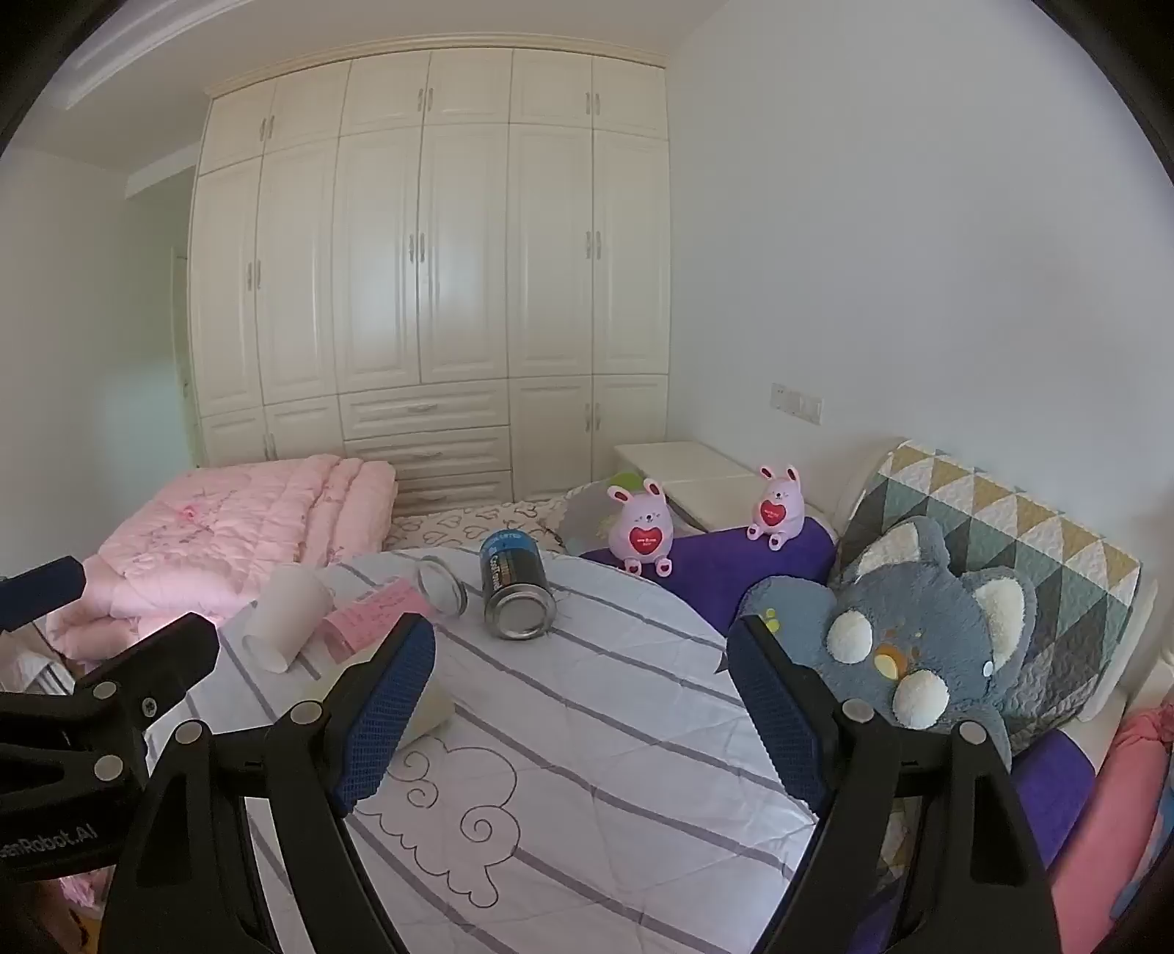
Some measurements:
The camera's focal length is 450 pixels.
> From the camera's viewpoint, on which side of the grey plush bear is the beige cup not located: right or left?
right
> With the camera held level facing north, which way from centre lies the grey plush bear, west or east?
east
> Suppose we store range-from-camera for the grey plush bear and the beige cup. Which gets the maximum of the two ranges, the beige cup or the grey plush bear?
the grey plush bear
